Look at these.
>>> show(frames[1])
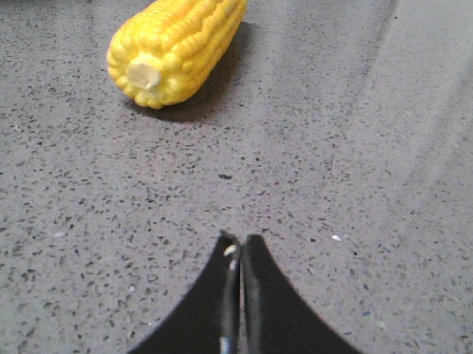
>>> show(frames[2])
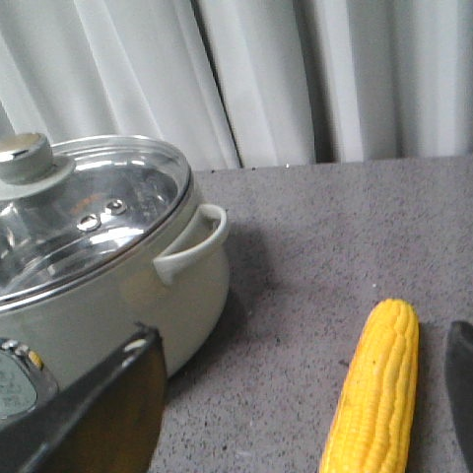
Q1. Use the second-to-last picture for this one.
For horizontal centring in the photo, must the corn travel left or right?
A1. right

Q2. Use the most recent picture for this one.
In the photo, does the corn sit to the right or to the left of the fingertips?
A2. right

